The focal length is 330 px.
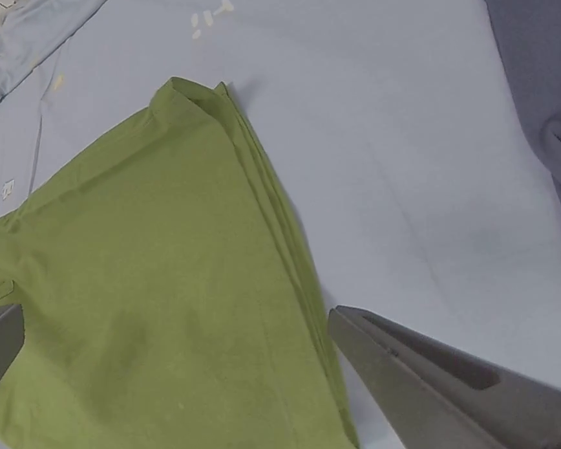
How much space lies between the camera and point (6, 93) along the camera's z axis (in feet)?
1.726

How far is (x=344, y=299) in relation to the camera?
17.8cm

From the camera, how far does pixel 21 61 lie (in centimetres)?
48.9

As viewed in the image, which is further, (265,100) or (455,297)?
(265,100)

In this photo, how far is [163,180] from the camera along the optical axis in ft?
0.795

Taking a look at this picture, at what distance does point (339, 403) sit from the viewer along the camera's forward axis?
0.531 ft

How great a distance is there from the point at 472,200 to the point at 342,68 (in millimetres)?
109

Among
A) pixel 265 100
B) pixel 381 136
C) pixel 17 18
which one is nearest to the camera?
pixel 381 136

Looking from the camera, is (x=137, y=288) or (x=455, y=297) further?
(x=137, y=288)

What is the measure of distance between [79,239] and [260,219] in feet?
0.597

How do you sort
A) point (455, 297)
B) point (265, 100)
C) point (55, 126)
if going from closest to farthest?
point (455, 297) < point (265, 100) < point (55, 126)

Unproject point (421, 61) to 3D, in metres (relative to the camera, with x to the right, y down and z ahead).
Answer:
(0.086, -0.087, 0.181)

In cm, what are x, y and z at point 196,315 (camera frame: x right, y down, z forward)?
(-4.9, 5.6, 20.1)

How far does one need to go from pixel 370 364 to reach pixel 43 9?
72.5 cm

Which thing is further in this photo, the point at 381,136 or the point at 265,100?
the point at 265,100

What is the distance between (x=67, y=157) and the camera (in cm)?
32.8

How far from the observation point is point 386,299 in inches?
6.65

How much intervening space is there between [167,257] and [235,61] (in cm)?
15.9

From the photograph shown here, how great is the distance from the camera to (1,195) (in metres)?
0.402

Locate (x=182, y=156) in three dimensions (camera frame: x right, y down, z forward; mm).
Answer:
(-72, -50, 238)

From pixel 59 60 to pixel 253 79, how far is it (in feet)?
1.413

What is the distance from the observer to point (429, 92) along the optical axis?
0.580 feet

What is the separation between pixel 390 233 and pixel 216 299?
102mm
